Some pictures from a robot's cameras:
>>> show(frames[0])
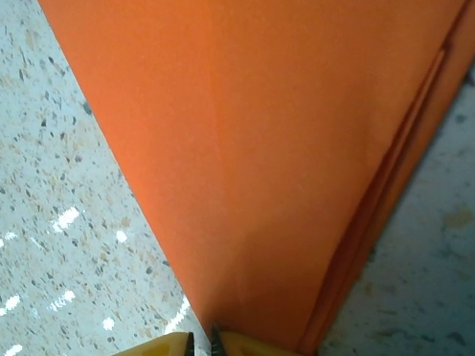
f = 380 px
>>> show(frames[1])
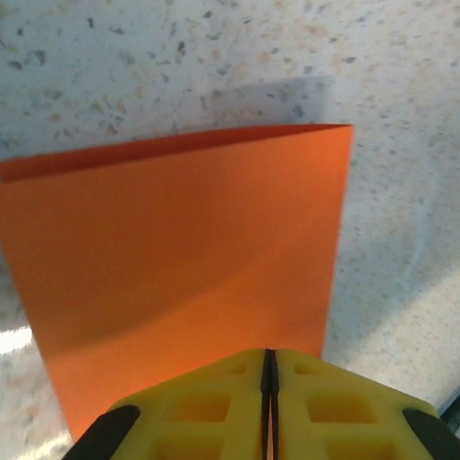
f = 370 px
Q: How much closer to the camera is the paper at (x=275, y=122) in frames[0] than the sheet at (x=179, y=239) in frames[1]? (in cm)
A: 3.4 cm.
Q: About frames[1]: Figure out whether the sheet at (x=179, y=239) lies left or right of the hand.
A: Left.
